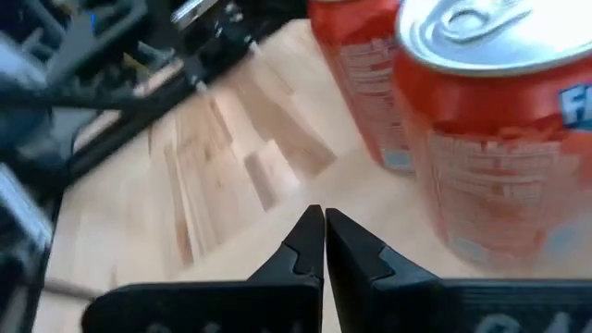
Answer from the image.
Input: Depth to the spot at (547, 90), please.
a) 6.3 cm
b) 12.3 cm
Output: a
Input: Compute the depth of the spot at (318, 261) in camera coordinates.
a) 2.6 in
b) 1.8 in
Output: a
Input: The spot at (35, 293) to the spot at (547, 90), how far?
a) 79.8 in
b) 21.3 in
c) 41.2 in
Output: b
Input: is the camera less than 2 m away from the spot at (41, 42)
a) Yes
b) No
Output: b
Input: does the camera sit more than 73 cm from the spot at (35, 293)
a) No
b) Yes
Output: a
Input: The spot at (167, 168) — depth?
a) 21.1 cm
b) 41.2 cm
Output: b
